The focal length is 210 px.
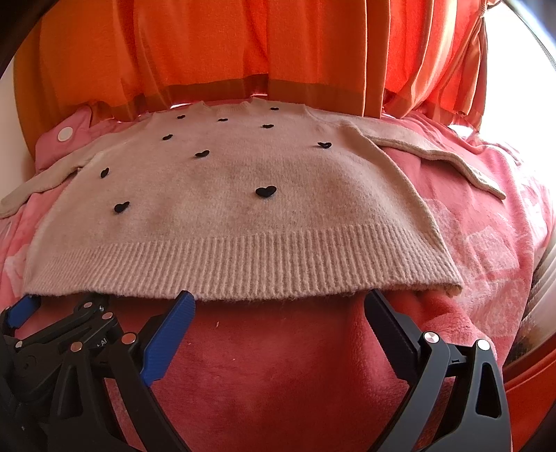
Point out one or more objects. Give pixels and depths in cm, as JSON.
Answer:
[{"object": "sweater", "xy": [226, 216], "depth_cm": 18.2}, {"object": "pink blanket", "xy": [278, 365], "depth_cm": 12.1}]

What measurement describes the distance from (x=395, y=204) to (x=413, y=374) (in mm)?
174

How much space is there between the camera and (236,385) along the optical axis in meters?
0.109

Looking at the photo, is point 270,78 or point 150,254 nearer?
point 150,254

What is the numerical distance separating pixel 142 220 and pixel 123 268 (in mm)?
56

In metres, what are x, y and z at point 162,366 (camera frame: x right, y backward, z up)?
(-0.046, -0.063, -0.054)

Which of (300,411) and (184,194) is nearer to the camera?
(300,411)

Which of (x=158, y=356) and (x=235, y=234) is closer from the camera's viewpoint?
(x=158, y=356)

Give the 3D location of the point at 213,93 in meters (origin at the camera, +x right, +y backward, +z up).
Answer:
(-0.199, -0.536, 0.418)

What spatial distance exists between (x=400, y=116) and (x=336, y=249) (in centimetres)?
67.5

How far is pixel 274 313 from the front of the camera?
0.149 meters

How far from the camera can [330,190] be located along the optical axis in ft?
0.673

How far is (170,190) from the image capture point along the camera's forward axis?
0.209m

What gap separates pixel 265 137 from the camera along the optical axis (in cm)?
30.4

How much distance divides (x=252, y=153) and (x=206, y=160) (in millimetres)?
60

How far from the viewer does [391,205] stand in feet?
0.625

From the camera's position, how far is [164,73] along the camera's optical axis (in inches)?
17.11

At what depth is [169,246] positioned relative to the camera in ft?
0.513
